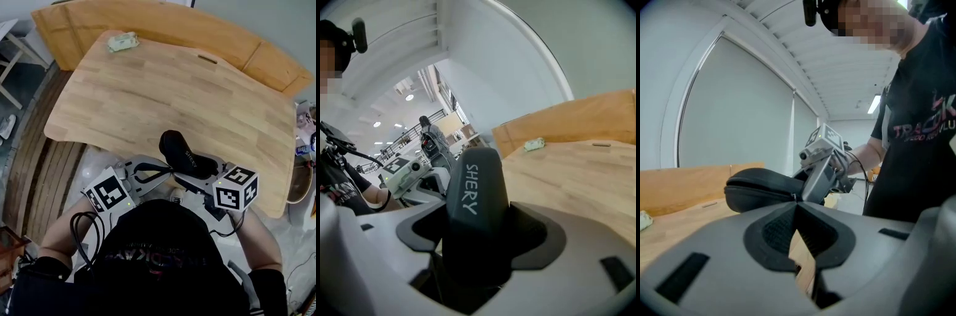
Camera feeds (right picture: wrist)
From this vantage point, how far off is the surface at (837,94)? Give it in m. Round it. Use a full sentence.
Relative to the camera, the surface at (837,94) sits at a depth of 2.38 m.
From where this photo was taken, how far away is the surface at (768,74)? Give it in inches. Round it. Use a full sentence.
The surface at (768,74) is at a depth of 48 in.
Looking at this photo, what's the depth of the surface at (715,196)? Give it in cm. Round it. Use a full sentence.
The range from the camera to the surface at (715,196) is 53 cm.
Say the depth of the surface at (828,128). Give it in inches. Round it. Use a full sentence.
Relative to the camera, the surface at (828,128) sits at a depth of 8 in.
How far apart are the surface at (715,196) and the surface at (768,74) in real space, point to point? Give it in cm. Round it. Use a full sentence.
Between the surface at (715,196) and the surface at (768,74), the distance is 187 cm.
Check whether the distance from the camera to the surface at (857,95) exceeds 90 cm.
yes
